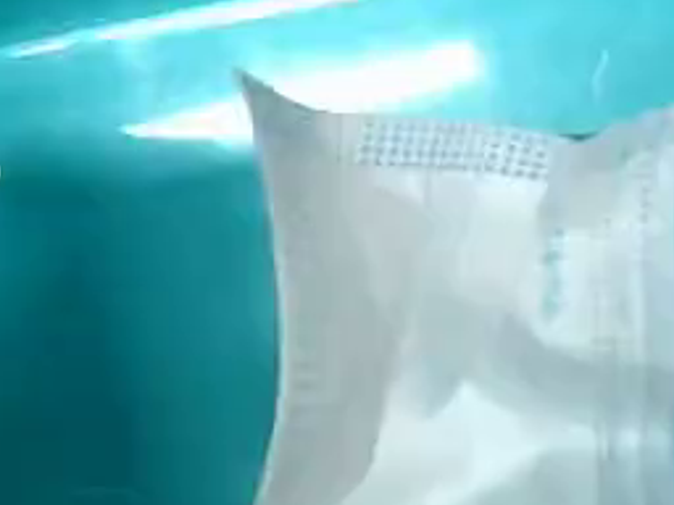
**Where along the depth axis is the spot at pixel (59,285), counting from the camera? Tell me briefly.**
0.281 meters.

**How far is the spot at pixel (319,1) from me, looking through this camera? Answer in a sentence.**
That's 0.293 meters.

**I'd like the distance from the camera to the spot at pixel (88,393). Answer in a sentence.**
It's roughly 0.286 meters from the lens.

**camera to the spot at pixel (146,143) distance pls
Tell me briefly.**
0.284 meters or so.

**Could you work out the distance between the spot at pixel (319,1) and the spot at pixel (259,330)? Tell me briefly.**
Straight line: 0.096 meters.

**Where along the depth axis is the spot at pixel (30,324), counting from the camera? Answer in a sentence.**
It's roughly 0.280 meters from the lens.

